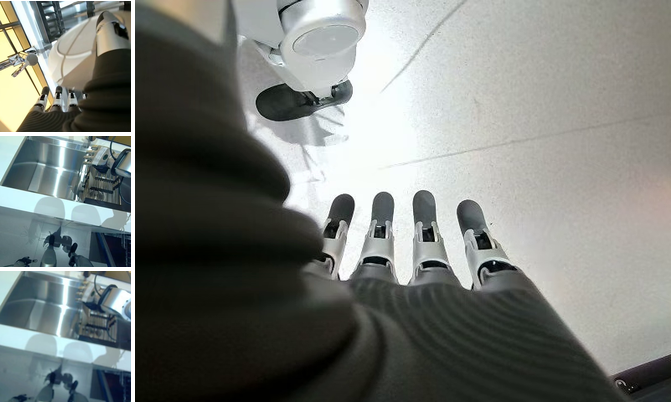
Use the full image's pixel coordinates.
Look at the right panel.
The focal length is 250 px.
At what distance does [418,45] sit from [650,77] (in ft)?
1.838

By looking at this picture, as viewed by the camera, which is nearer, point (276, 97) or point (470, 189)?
point (276, 97)

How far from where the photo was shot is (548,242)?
629mm

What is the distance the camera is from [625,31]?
0.533 metres

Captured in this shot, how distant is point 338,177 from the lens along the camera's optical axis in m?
0.527

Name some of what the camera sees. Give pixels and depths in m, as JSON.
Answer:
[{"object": "pale floor", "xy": [537, 109], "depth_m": 0.550}]

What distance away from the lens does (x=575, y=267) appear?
2.145 feet

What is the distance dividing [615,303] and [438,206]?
61.4 cm

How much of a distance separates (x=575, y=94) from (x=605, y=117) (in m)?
0.097

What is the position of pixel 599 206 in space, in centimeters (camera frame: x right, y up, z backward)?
(54.5, -1.1, -62.3)

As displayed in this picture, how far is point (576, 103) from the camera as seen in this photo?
55.7 centimetres

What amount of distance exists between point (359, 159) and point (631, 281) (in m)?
0.828

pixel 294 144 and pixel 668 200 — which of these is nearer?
pixel 294 144

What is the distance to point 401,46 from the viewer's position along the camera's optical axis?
489mm

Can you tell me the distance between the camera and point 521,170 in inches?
22.71

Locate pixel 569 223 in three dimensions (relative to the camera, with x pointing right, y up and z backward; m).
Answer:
(0.468, -0.051, -0.623)

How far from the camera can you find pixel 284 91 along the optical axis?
441 mm
